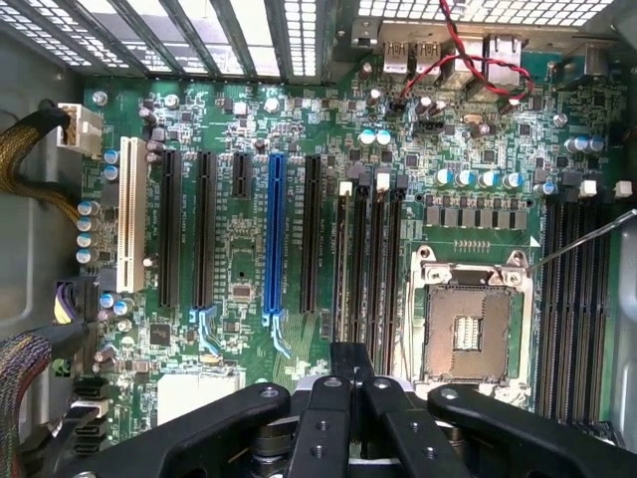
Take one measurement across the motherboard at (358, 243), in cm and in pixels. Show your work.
Actual size ≈ 29.5 cm
Edges: (78, 256), (582, 234)
Size in pixels = √((582 − 78)² + (256 − 234)²) = 504 px
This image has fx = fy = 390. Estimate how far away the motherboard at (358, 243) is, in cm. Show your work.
Depth = focal length × actual size / size in pixels = 390 × 29.5 / 504 = 22.8 cm
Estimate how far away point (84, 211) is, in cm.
22.0
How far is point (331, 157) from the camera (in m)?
0.231
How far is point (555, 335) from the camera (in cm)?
23.5
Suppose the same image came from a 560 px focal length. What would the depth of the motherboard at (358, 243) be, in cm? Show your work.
Depth = focal length × actual size / size in pixels = 560 × 29.5 / 504 = 32.8 cm
